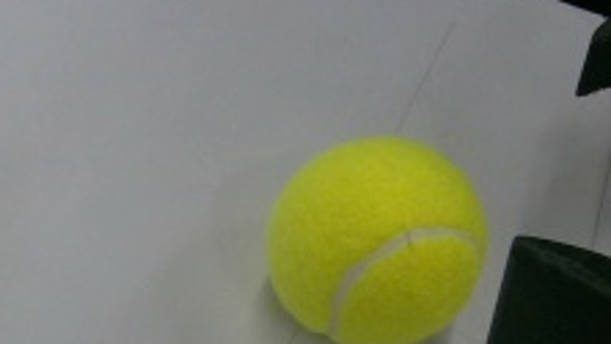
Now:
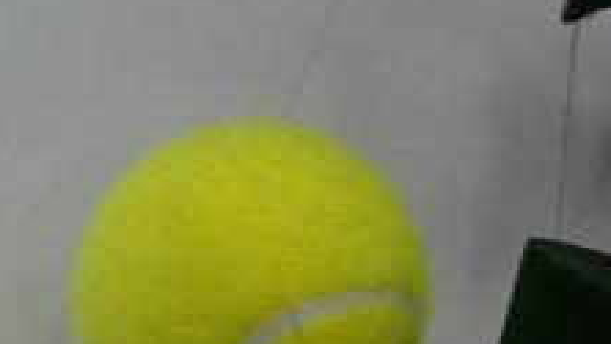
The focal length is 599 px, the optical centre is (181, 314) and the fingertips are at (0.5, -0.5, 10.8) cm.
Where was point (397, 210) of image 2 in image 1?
[469, 190]
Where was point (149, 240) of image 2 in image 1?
[328, 194]
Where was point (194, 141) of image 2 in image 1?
[353, 145]
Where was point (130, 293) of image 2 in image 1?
[316, 221]
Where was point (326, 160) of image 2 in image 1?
[429, 159]
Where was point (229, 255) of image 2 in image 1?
[374, 202]
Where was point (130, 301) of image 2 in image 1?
[316, 226]
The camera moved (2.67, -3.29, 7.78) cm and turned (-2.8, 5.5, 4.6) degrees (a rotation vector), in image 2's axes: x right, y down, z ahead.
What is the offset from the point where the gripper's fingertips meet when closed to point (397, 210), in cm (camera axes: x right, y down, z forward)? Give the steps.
Same point in image 1: (469, 190)
Lens distortion: small
Corrected for the turn = (469, 190) rotated by (2.8, -5.5, -4.6) degrees = (393, 145)
Disparity in y = 145 - 210 = -65 px
Pixels from centre = 145 - 314 = -169 px
Depth = (focal length × move down - pixels from centre × move ahead) / disparity = (599 × (-3.29) - (-169) × 7.78) / (-65) = (-1970.71 - (-1314.82)) / (-65) = -655.89 / (-65) = 10.1 cm
Right of the camera = (x - centre x) × depth / focal length = (397 - 181) × 10.1 / 599 = 3.6 cm
Down from the camera = (y - centre y) × depth / focal length = (210 - 314) × 10.1 / 599 = -1.8 cm
From the fingertips = (right, down, depth) - fingertips = (3.6, -1.8, 10.1) - (0.5, -0.5, 10.8) = (3.1, -1.3, -0.7) cm
Would closing now pinch that exact spot? maybe
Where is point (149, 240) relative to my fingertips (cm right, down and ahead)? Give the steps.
Same point in image 1: (328, 194)
Lens distortion: small
Corrected for the turn = (328, 194) rotated by (2.8, -5.5, -4.6) degrees = (259, 157)
Disparity in x = 259 - 149 = 110 px
Pixels from centre = 259 - 181 = 78 px
Depth = (focal length × move right - pixels from centre × move ahead) / disparity = (599 × 2.67 - 78 × 7.78) / 110 = (1599.33 - 606.84) / 110 = 992.49 / 110 = 9.0 cm
Right of the camera = (x - centre x) × depth / focal length = (149 - 181) × 9.0 / 599 = -0.5 cm
Down from the camera = (y - centre y) × depth / focal length = (240 - 314) × 9.0 / 599 = -1.1 cm
From the fingertips = (right, down, depth) - fingertips = (-0.5, -1.1, 9.0) - (0.5, -0.5, 10.8) = (-1.0, -0.6, -1.8) cm
Would closing now pinch that exact spot? maybe
